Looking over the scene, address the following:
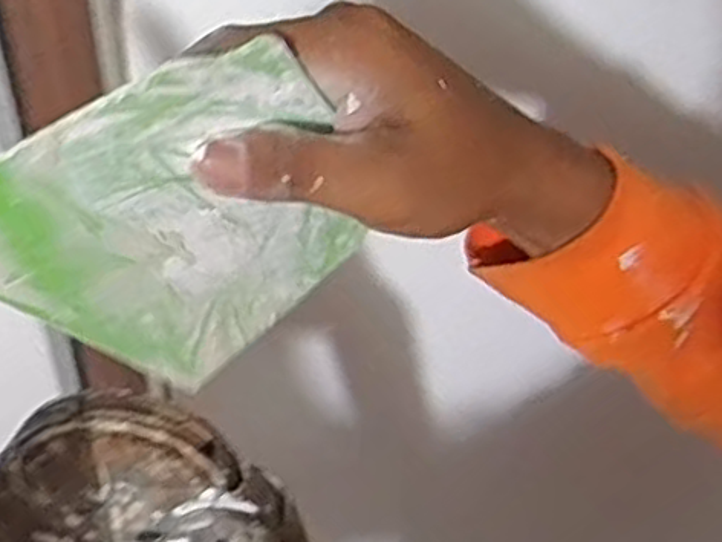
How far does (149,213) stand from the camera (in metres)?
0.31

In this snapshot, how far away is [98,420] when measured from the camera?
0.38m

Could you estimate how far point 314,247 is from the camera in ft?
1.20

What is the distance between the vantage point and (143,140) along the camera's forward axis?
0.911 ft

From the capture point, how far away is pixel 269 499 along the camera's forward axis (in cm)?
42.5

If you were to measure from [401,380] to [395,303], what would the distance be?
8.9cm

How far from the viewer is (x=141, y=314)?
34.7cm

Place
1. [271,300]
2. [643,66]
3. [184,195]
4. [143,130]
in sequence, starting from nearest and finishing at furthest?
[143,130] < [184,195] < [271,300] < [643,66]

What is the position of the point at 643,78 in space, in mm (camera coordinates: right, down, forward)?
(181, -123, 597)

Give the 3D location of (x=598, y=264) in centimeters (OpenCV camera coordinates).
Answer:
(9.1, -0.3, 35.5)

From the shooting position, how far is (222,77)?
0.888ft

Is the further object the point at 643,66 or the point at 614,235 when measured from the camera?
the point at 643,66

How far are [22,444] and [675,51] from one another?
44.9 centimetres

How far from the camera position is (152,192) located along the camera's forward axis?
29.7cm

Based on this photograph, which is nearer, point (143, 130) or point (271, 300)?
point (143, 130)

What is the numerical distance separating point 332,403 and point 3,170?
23.03 inches

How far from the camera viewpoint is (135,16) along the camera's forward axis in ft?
1.92

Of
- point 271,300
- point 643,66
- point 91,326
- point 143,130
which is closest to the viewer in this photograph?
point 143,130

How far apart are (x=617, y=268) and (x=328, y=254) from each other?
4.44 inches

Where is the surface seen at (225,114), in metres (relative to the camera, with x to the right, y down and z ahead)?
(-0.042, -0.049, 0.285)

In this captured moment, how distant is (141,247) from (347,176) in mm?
80

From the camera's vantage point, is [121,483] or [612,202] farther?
[121,483]
